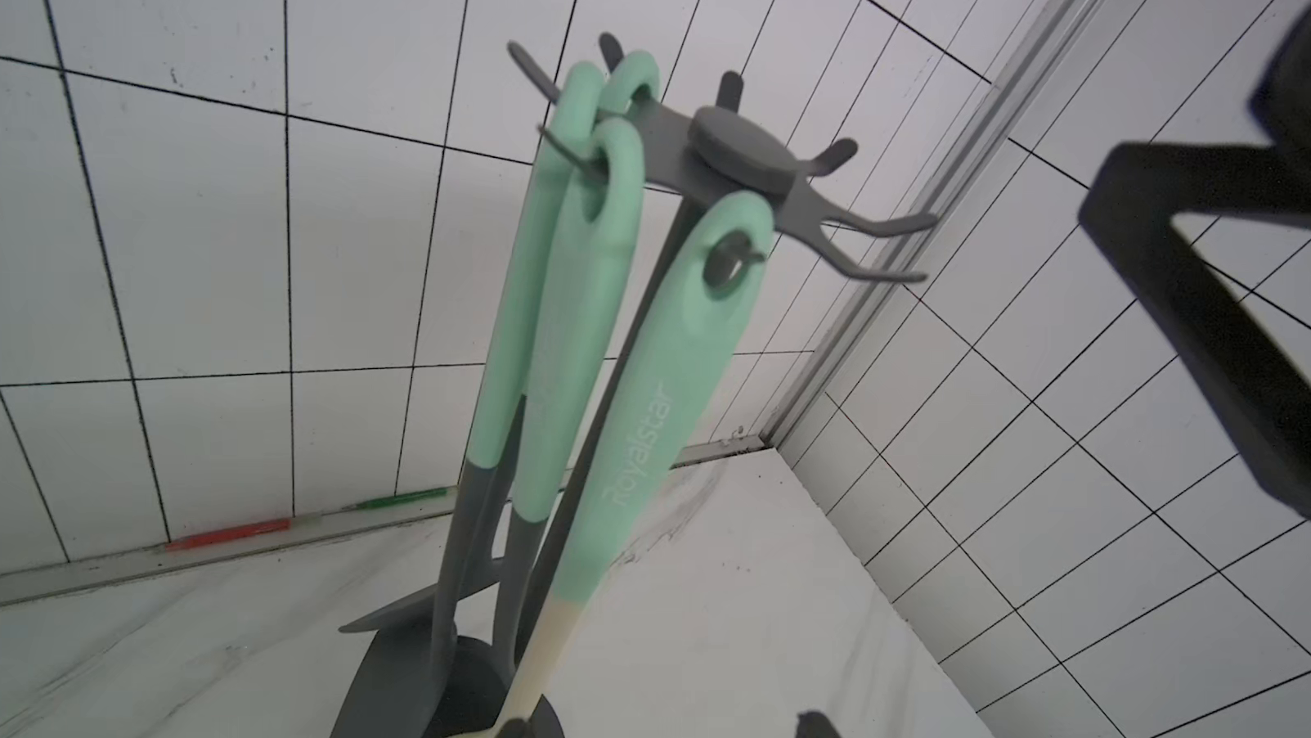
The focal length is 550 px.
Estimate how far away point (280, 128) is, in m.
0.287
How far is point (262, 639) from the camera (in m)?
0.369
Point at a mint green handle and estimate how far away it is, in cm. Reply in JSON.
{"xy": [698, 317], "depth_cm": 10.8}
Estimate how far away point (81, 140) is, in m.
0.255
